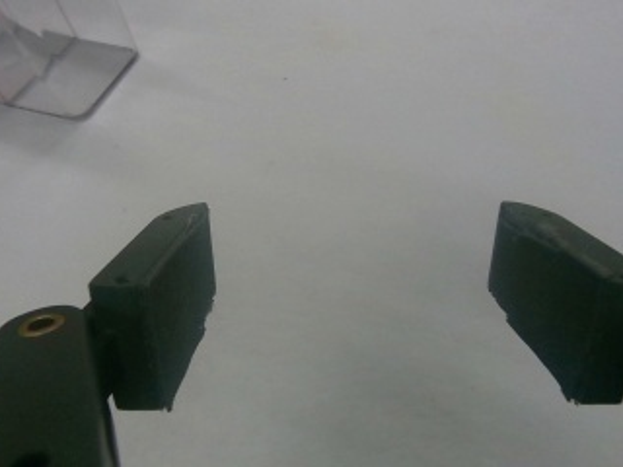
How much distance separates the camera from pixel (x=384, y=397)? 139 millimeters
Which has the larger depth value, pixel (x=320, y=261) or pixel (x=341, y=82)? pixel (x=341, y=82)
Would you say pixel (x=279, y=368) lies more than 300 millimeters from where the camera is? no
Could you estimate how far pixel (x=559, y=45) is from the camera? 231 millimeters
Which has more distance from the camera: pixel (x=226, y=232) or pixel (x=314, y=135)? pixel (x=314, y=135)
